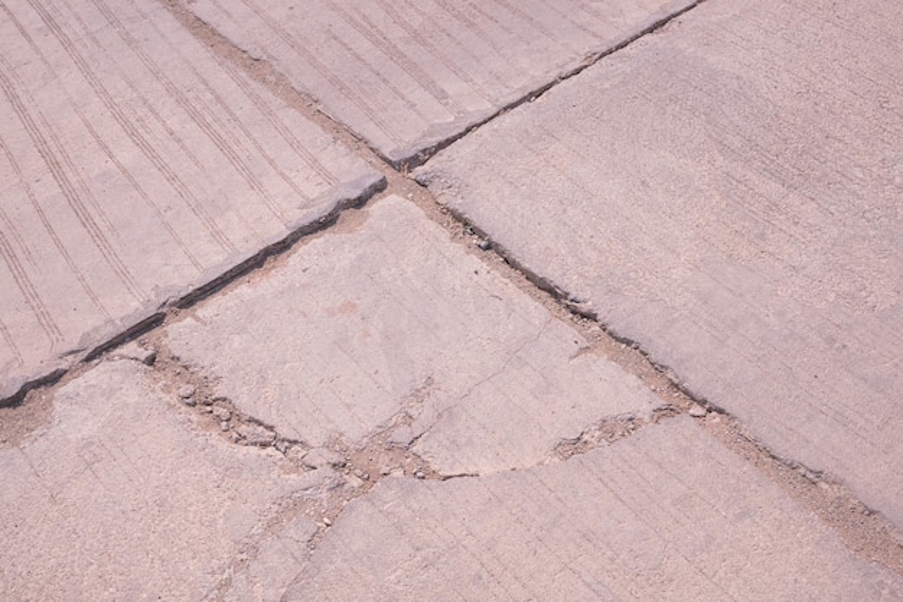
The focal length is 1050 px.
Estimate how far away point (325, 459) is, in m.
1.92
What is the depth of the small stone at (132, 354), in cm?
208.8
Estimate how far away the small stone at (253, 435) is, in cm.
195.9
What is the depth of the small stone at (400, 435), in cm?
194.5
